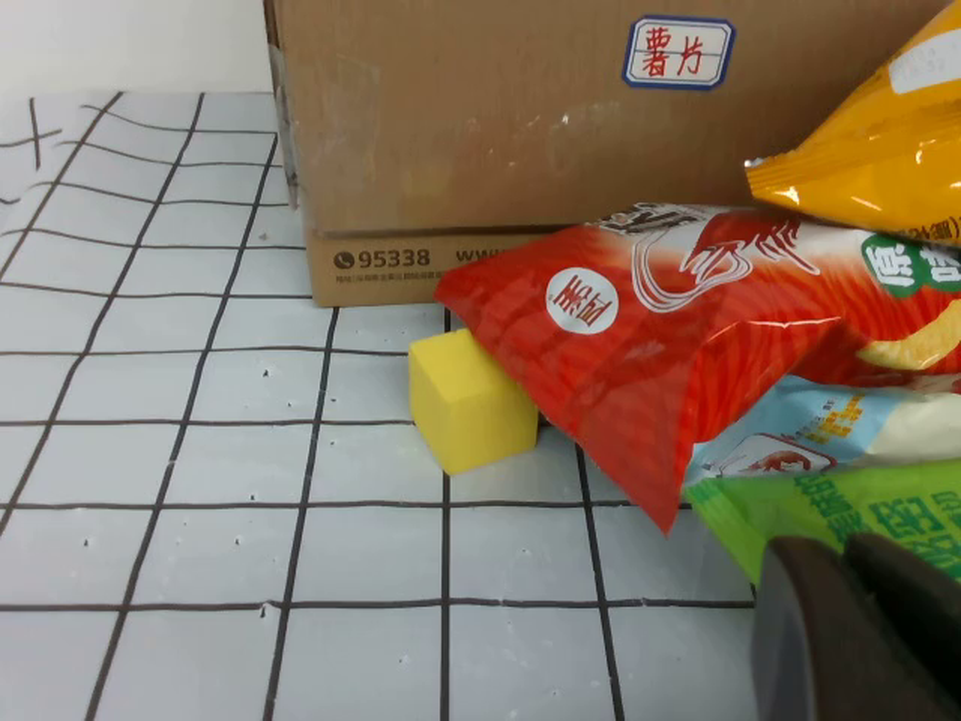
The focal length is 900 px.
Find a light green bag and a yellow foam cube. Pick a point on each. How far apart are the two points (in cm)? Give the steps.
Light green bag: pixel (841, 512), depth ≈ 26.3 cm
Yellow foam cube: pixel (469, 397), depth ≈ 30.2 cm
Offset across the image ≈ 11.2 cm
Depth offset = 30.2 − 26.3 = 3.9 cm
Total distance = √(offset across the image² + depth offset²) = √(11.2² + 3.9²) = 11.9 cm
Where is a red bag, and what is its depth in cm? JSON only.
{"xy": [676, 332], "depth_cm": 24.5}
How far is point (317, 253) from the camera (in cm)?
38.5
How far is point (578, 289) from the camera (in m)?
0.28
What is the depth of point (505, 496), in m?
0.32
